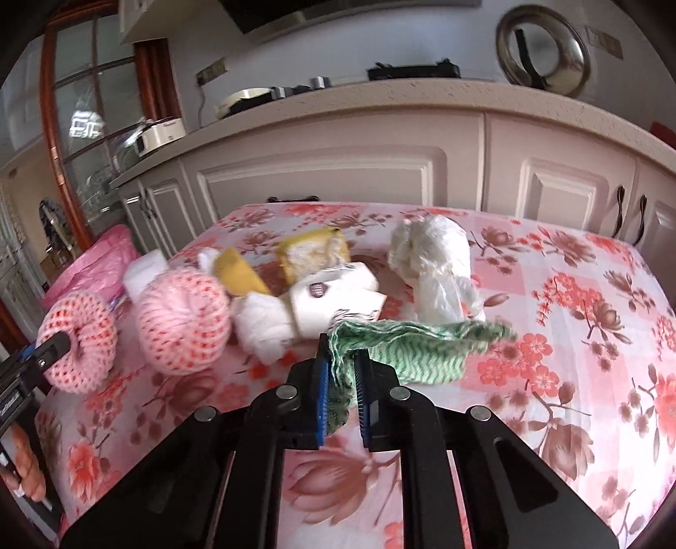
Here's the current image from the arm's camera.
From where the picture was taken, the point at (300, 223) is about 40.5 cm away.
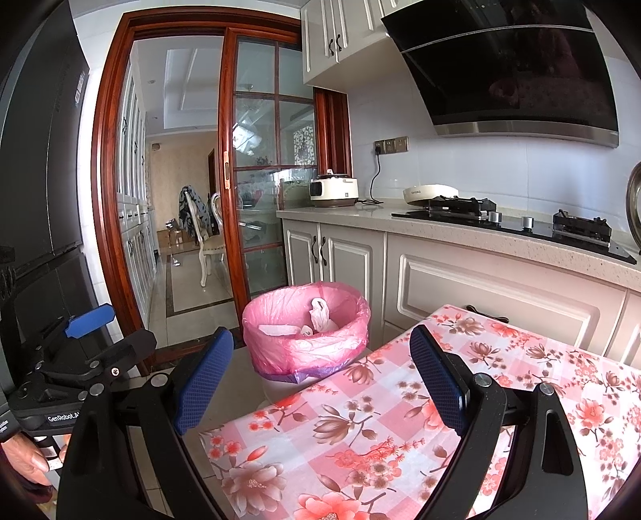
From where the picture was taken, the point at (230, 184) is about 128.8 cm away.
